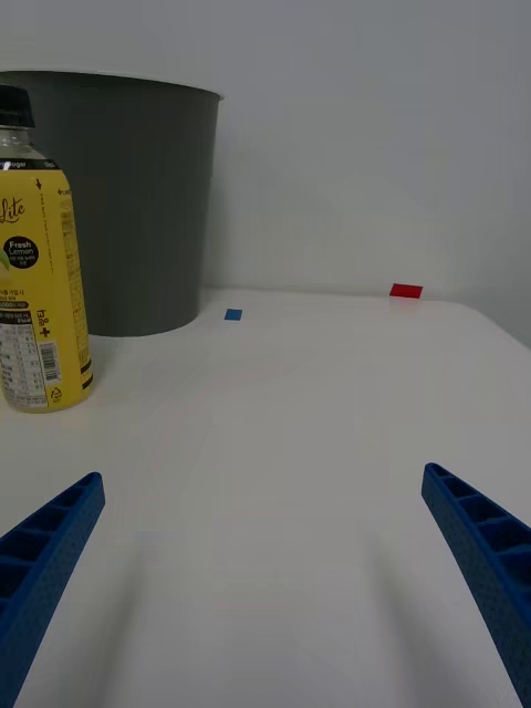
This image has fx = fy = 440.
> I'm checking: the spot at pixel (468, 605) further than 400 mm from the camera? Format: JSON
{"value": false}
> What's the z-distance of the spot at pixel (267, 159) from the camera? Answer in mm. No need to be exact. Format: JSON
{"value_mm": 539}
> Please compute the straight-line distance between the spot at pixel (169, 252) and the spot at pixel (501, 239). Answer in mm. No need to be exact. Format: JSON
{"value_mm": 453}
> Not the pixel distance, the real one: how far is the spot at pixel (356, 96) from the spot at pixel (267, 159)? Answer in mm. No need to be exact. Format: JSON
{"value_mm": 126}
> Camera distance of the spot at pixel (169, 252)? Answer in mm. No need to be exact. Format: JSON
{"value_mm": 424}
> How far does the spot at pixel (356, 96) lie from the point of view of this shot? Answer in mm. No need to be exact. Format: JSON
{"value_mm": 509}
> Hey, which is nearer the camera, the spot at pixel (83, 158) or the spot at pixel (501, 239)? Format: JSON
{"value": "spot at pixel (83, 158)"}
